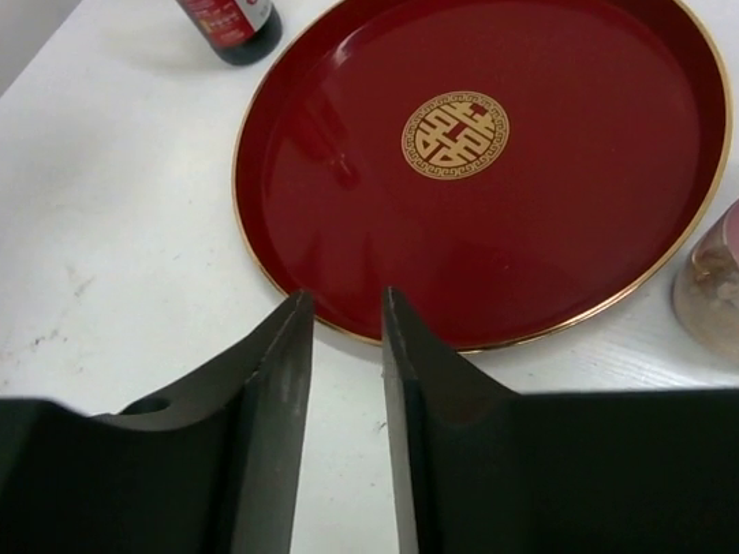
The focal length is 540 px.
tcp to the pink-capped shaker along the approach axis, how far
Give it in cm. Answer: 3.1
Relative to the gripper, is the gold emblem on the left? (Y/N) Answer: N
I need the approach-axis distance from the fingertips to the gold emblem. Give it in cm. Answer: 19.1
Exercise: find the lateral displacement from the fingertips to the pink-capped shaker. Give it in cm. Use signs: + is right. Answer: 14.5
